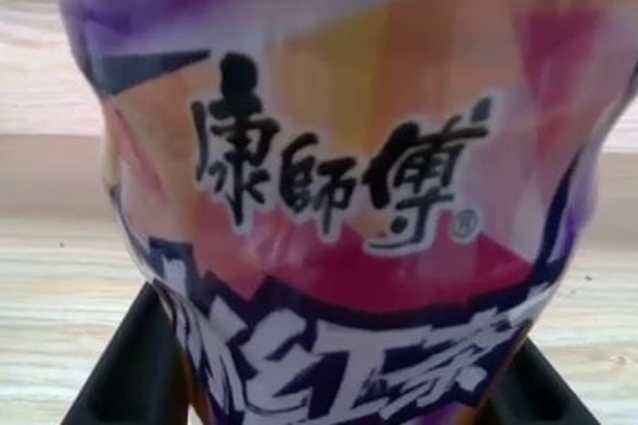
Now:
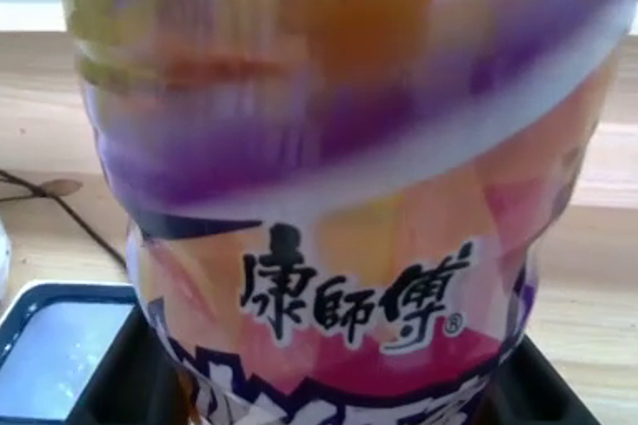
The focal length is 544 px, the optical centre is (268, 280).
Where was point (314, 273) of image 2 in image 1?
moved
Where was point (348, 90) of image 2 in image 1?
out of view
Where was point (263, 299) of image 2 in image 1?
moved
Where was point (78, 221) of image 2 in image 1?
out of view
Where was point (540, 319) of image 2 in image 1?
hidden
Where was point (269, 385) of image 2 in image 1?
on the gripper
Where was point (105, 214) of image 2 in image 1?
out of view
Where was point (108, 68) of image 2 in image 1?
out of view
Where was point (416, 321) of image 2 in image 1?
on the gripper
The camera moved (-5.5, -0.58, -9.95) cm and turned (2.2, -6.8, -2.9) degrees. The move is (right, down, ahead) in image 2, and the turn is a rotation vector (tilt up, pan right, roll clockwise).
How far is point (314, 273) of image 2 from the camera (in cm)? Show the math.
Match in image 1: it moved, so can't triangulate
Depth by eye: about 6.2 cm
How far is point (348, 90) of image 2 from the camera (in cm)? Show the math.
Match in image 1: out of view, so can't triangulate
Depth by eye: about 5.0 cm
